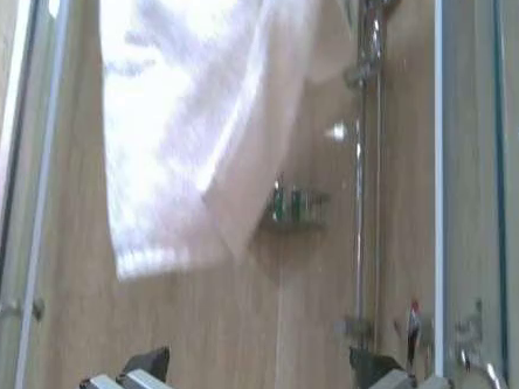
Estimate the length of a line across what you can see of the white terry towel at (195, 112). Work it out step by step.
Physical size ~ 15.8 cm
Endpoints: (104, 112), (295, 112)
Size in pixels = 295 - 104 = 191 px
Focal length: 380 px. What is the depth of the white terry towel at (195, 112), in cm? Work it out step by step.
Distance = focal length * physical size / size in pixels = 380 * 15.8 / 191 = 31.4 cm
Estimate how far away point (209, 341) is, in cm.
115.8
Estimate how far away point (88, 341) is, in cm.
97.1
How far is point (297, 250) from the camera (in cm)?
126.3
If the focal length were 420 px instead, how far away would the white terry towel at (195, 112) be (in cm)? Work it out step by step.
Distance = focal length * physical size / size in pixels = 420 * 15.8 / 191 = 34.7 cm
